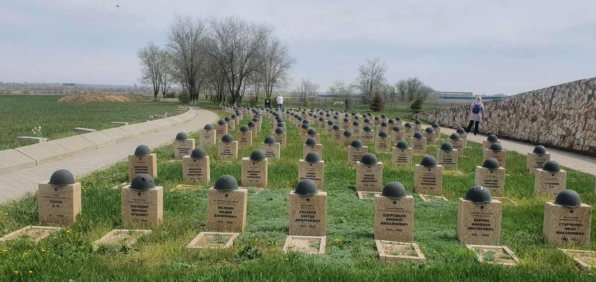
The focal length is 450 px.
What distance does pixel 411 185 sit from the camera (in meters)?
9.43

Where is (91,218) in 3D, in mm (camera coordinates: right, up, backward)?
(-2971, -1119, -6555)

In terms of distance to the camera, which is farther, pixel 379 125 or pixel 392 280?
pixel 379 125

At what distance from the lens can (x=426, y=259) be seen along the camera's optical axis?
16.6ft

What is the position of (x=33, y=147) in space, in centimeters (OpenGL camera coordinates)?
(-708, -18, -1227)

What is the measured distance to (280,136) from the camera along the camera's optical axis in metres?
15.2

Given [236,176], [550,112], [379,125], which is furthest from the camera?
[379,125]

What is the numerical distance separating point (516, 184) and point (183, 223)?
7287 millimetres

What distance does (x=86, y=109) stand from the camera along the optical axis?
135ft

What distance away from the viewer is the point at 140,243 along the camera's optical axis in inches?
213

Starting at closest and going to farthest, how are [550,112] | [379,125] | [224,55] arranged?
[550,112] → [379,125] → [224,55]

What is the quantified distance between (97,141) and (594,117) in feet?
57.2

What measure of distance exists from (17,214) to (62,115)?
2660cm

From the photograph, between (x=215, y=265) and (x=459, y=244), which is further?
(x=459, y=244)

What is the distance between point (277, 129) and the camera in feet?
50.7

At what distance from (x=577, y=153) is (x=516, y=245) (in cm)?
1324

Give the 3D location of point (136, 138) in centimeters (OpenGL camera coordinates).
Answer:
(-680, 9, -1927)

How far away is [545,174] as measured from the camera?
8.83 metres

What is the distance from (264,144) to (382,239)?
23.1 ft

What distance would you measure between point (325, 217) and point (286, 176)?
13.2 feet

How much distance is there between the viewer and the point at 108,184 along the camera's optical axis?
9.16m

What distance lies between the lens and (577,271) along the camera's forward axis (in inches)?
180

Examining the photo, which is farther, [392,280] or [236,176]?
[236,176]
